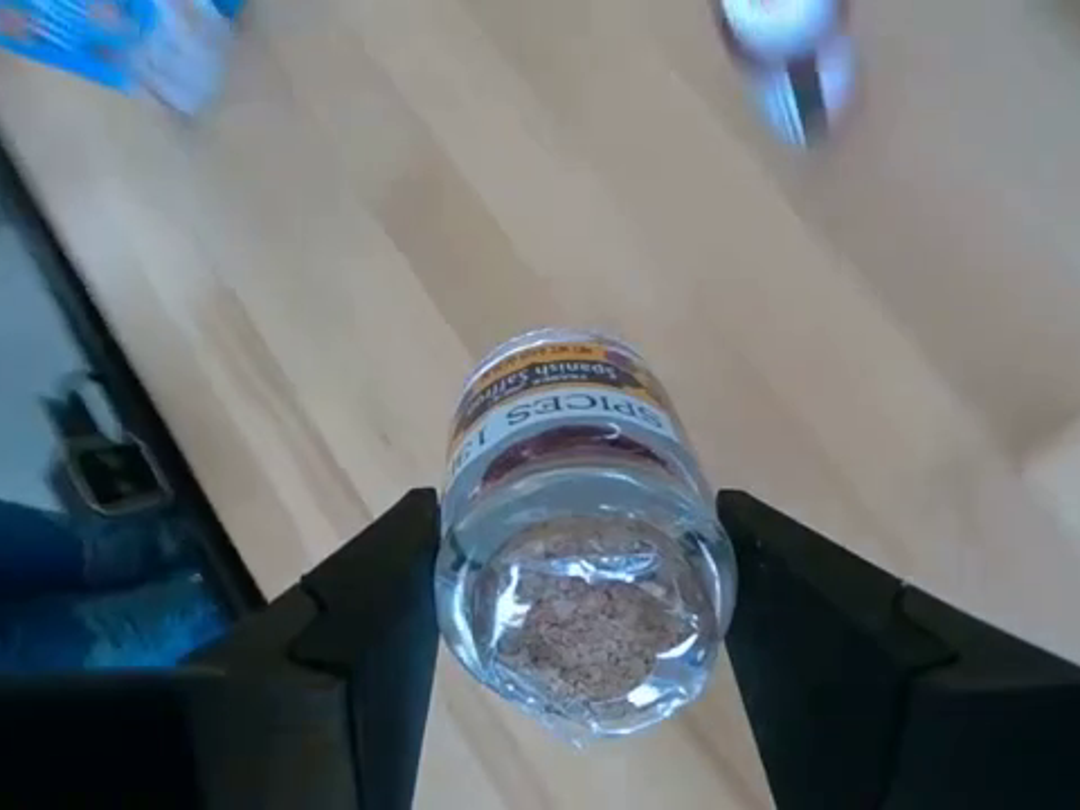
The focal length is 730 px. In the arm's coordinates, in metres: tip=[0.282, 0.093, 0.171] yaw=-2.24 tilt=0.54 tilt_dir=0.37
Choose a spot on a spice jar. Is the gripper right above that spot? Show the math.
Spice jar: at (586, 581)
Where the gripper would land: (585, 524)
Error right in the image ~ 0.008 m
Error up in the image ~ -0.001 m
Image right, in the arm's axes = (cos(yaw), sin(yaw)) = (cos(-2.24), sin(-2.24)) = (-0.620, -0.784)
Image up, in the arm's axes = (-sin(yaw), cos(yaw)) = (0.784, -0.620)
Move = error right * image right + error up * image up = 0.008 * (-0.620, -0.784) + (-0.001) * (0.784, -0.620) = (-0.006, -0.006) m
New position = tip + move = (0.282, 0.093) + (-0.006, -0.006) = (0.276, 0.087) m
Distance to move = sqrt((-0.006)**2 + (-0.006)**2) = 0.008 m
Lined up (within 0.02 m)? 0.008 < 0.02, so yes
